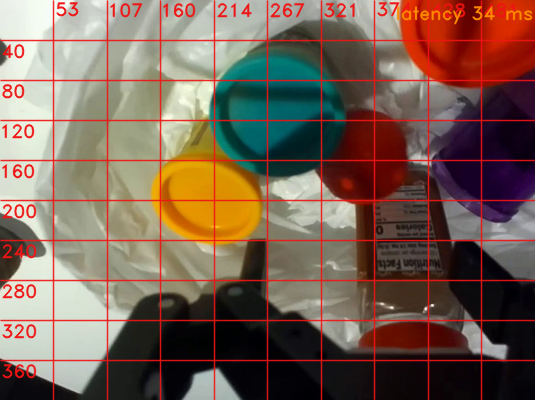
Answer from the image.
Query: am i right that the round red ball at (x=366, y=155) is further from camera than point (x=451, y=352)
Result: yep
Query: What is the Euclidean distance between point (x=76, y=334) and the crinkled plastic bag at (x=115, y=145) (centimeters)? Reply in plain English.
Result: Going straight from point (x=76, y=334) to the crinkled plastic bag at (x=115, y=145) covers 30.5 cm.
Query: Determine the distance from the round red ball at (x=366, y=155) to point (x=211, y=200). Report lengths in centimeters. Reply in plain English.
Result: Going straight from the round red ball at (x=366, y=155) to point (x=211, y=200) covers 7.3 cm.
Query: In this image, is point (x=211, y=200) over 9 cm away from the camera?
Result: yep
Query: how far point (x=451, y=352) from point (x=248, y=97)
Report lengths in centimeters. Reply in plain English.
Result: The distance separating point (x=451, y=352) and point (x=248, y=97) is roughly 10.7 cm.
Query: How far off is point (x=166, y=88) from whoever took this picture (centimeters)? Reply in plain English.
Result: From the lens, point (x=166, y=88) is about 19.8 cm away.
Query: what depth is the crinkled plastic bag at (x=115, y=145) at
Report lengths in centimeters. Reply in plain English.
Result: Seen from the camera, the crinkled plastic bag at (x=115, y=145) lies at a depth of 18.9 cm.
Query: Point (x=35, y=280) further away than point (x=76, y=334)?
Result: nope
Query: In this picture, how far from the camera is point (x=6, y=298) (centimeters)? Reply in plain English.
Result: From where the picture was taken, point (x=6, y=298) is about 38.3 cm away.
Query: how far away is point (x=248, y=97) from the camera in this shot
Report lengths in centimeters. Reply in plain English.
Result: The distance from the camera to point (x=248, y=97) is 15.2 cm.
